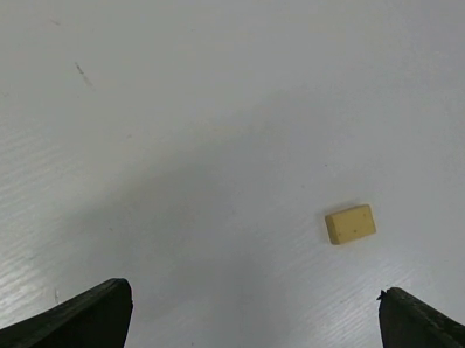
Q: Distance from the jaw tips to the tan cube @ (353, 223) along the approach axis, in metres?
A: 0.137
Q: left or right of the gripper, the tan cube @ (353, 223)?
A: right
